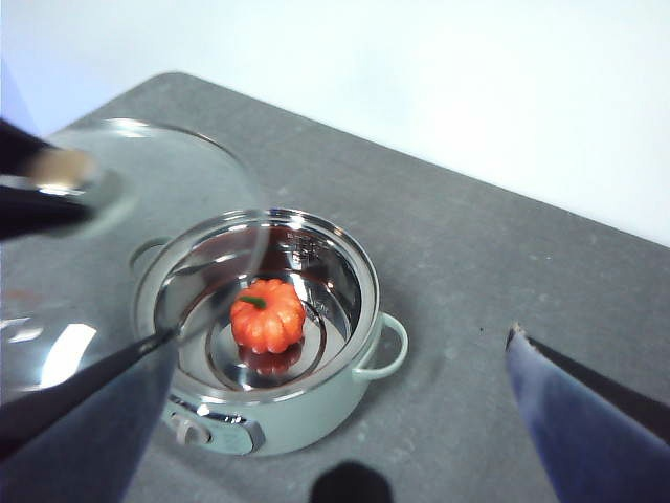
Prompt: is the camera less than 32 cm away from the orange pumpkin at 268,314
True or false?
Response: False.

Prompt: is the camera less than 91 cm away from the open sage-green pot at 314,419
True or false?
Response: True.

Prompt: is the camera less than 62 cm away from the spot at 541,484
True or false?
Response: True.

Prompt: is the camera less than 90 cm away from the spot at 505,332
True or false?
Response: True.

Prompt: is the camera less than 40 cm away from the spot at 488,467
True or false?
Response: False.

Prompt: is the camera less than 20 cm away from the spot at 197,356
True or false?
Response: False.

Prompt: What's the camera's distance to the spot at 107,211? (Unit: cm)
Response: Around 30.1 cm.

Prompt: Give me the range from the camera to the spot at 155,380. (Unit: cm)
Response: Around 11.3 cm.

